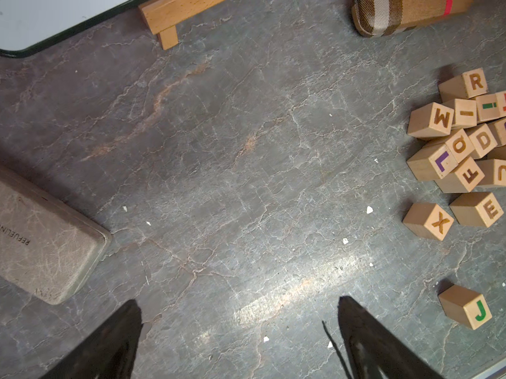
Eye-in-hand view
[request] The grey box seen at (4, 223) is the destination. Which way should the light-wood cube seen at (464, 303) be pushed: left or right?
[reply] left
[request] Relative position in the image: is the light-wood letter block seen at (430, 123) right or left of the grey box seen at (4, 223)?
[reply] right
[request] In this photo, which way must the grey box seen at (4, 223) travel vertically to reach the light-wood letter block seen at (430, 123): up or down?
[reply] up
[request] Compared with the light-wood cube seen at (464, 303), is the light-wood letter block seen at (430, 123) down or up in the picture?
[reply] up
